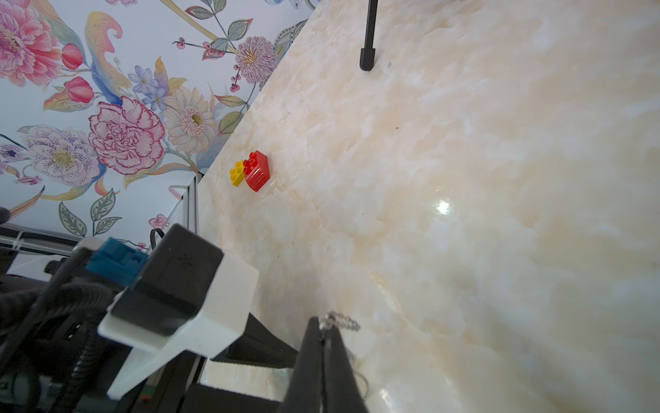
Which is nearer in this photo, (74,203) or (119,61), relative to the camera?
(119,61)

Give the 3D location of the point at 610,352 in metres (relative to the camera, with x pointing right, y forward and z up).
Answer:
(0.112, 0.105, -0.054)

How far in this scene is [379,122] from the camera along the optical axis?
0.773 feet

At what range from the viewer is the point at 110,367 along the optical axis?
13.1 centimetres

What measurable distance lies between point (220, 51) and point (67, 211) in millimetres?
465

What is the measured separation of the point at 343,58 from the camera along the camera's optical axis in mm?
322

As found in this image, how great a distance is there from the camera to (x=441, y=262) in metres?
0.157

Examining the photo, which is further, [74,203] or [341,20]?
[74,203]

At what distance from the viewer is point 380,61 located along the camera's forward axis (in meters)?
0.267

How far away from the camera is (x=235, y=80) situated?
1.697ft

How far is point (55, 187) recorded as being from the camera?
482mm

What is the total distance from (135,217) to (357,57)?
0.618 meters

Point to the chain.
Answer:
(343, 319)

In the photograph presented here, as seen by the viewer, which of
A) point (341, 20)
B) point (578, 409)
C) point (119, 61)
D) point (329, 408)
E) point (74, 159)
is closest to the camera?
point (329, 408)

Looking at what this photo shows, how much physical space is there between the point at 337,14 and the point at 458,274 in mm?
409

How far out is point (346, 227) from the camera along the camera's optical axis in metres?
0.217

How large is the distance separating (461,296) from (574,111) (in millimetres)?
114

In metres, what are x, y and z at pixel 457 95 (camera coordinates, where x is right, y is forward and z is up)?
(0.099, 0.189, 0.080)
